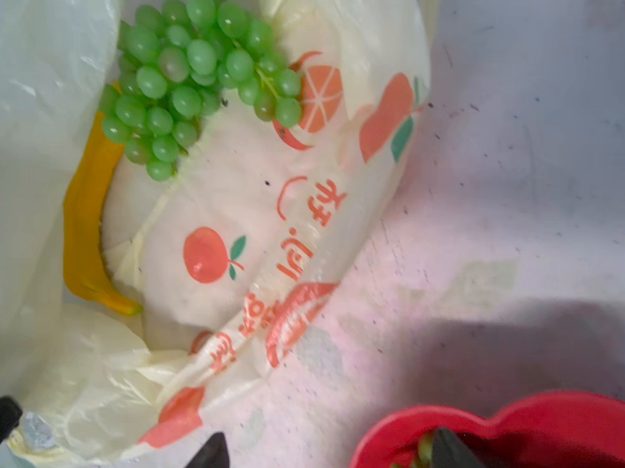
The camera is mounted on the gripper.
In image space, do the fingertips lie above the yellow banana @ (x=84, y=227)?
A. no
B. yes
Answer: A
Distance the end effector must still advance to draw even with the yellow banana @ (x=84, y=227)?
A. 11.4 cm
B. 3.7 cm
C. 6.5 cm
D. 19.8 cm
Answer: D
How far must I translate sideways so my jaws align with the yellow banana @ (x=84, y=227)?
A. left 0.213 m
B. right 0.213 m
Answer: A
